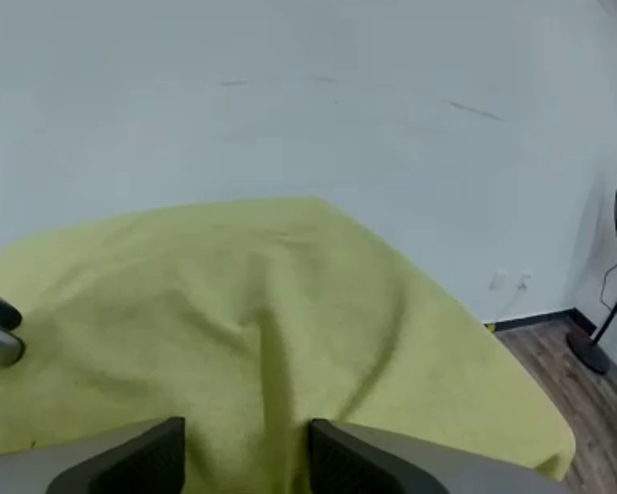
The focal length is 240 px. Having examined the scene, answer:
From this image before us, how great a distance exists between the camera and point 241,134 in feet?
2.180

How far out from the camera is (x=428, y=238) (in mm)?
920

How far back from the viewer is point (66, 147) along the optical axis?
20.48 inches

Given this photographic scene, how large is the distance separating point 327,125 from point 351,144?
0.091 metres

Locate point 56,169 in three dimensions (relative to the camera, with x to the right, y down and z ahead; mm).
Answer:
(-784, -309, 529)

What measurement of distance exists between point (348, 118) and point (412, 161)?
0.254 meters

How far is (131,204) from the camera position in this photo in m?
0.644

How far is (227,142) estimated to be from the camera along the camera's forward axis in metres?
0.662

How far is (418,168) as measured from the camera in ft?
2.672

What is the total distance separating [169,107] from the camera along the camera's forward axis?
1.919 feet

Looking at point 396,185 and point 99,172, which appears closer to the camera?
point 99,172

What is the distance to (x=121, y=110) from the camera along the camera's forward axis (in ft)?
1.790

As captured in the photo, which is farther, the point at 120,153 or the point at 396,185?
the point at 396,185

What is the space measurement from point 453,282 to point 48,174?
1.628m

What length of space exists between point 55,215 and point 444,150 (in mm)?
1359

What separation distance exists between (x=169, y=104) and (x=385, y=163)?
2.162 ft

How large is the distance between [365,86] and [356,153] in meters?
0.201

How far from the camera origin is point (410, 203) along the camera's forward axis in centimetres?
85.4

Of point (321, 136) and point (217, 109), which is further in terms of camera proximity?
point (321, 136)

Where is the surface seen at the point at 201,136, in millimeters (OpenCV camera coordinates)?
(-288, -329, 637)

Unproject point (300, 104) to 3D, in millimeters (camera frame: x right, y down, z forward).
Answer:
(-10, -408, 672)
